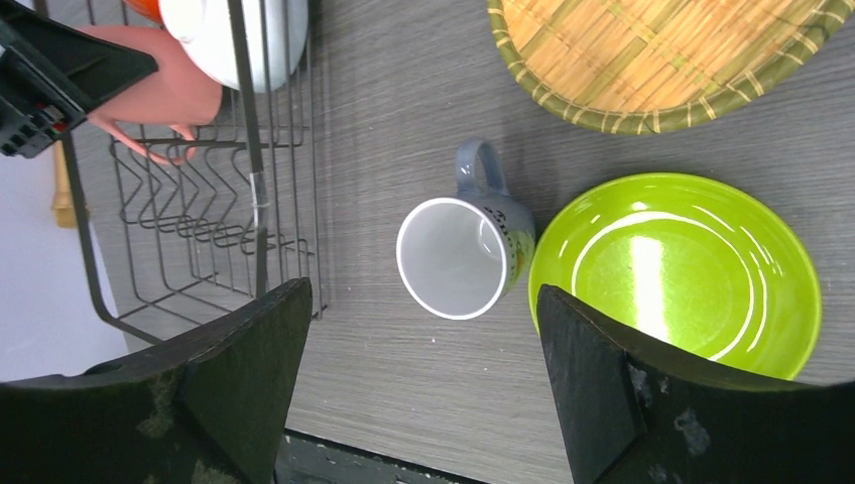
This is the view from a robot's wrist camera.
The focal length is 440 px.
Looking at this image, would you say the tan woven round plate seen at (636, 66) sits within 90 millimetres of the gripper's fingertips in a direct line?
a: Yes b: No
=> b
Determine whether the pink mug must be displaced right or left in the image frame to align with the gripper.
a: left b: right
=> b
In terms of the image's left and right, which way does the tan woven round plate seen at (636, 66) go to reach the dish rack seen at (212, 219)?
a: left b: right
=> a
Determine whether a 500 millimetres forward translation of the gripper moves the fingertips beyond the point level with the dish rack seen at (212, 219).
a: Yes b: No
=> a
which direction in depth does the pink mug travel to get to the tan woven round plate seen at (636, 66): farther from the camera or closer to it?
a: closer b: farther
=> a
